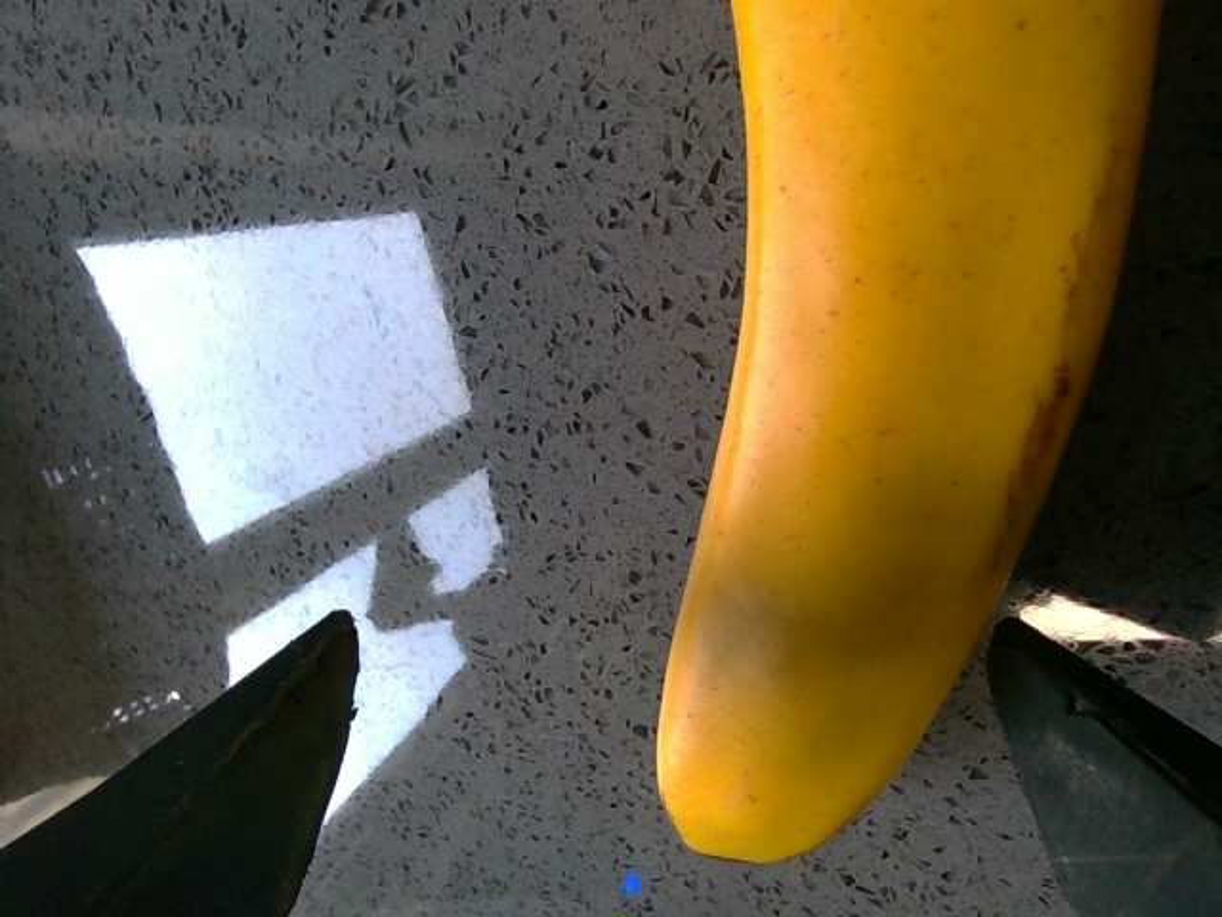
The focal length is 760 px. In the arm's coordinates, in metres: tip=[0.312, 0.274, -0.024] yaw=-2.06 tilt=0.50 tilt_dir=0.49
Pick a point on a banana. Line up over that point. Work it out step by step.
Banana: at (900, 384)
Going straight down, the gripper lands at: (670, 638)
Error right in the picture ≈ 0.025 m
Error up in the picture ≈ 0.037 m
Picture right, in the arm's axes = (cos(yaw), sin(yaw)) = (cos(-2.06), sin(-2.06)) = (-0.470, -0.883)
Picture up, in the arm's axes = (-sin(yaw), cos(yaw)) = (0.883, -0.470)
Move = error right · picture right + error up · picture up = 0.025 · (-0.470, -0.883) + 0.037 · (0.883, -0.470) = (0.021, -0.039) m
New position = tip + move = (0.312, 0.274) + (0.021, -0.039) = (0.333, 0.235) m
Distance to move = √(0.021² + (-0.039)²) = 0.044 m
Already lined up (within 0.02 m)? 0.044 ≥ 0.02, so no
